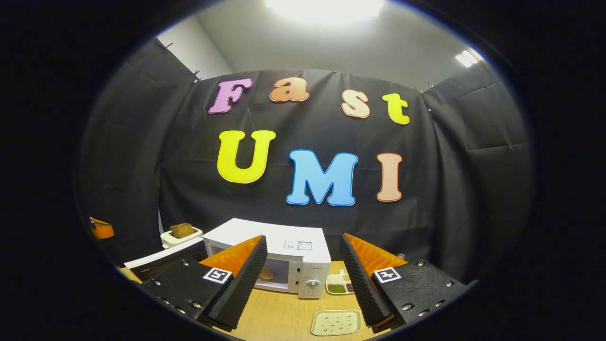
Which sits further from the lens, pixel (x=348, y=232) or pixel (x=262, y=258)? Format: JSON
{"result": "pixel (x=348, y=232)"}

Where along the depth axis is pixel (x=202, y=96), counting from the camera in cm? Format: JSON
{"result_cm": 73.3}

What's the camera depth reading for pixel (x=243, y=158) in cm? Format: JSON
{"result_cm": 70.0}

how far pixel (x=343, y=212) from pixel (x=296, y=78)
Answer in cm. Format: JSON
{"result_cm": 92.4}

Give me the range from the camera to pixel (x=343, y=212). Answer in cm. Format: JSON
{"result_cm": 70.0}

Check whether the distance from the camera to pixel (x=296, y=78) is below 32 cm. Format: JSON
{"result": false}

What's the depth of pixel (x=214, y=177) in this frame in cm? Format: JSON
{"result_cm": 67.8}

